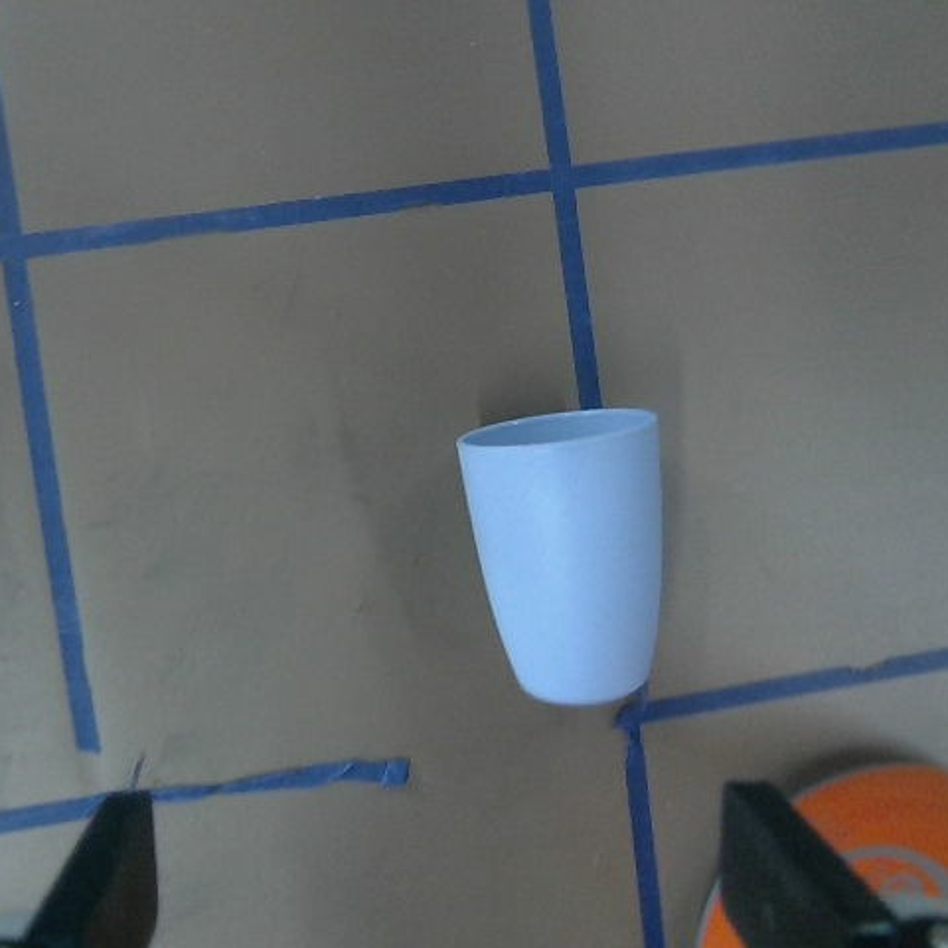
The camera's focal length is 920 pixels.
In the hand cam, gripper up or down to aim squarely at the cup near (563, 488)?
Answer:
up
Question for the scene: gripper goes 10 centimeters ahead in its facing direction — is the cup near (563, 488) still beyond it?
Answer:
yes
How far do the fingertips need to slide left or right to match up with the cup near (563, 488)? Give it in cm.
Answer:
5.8 centimeters to the right
